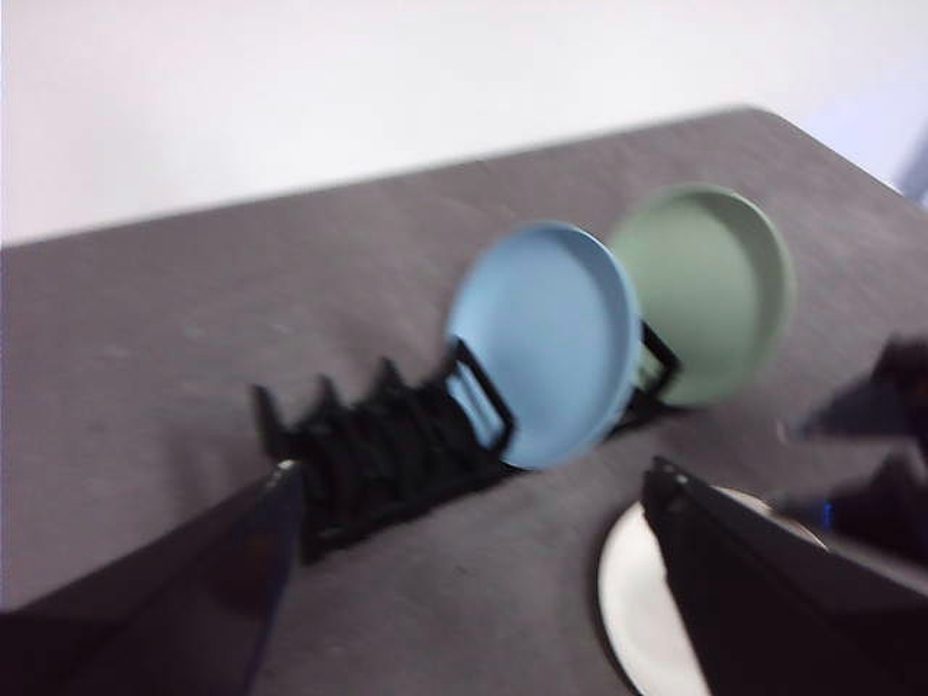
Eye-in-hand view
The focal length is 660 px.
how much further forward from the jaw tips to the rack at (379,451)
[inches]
That'd be 14.5 in.

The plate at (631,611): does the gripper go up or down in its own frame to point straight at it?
In the end effector's frame, pointing straight at the plate at (631,611) requires the gripper to move down.

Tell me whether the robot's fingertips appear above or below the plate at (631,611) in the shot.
The robot's fingertips appear above the plate at (631,611) in the shot.

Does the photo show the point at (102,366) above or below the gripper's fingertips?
The point at (102,366) appears above the gripper's fingertips in the photo.

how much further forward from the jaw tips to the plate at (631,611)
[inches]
That'd be 10.8 in.

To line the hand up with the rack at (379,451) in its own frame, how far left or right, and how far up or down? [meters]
The sideways and vertical offset from the gripper's axis to the rack at (379,451) is 0.080 m to the left and 0.201 m down.

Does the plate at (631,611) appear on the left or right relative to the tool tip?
right

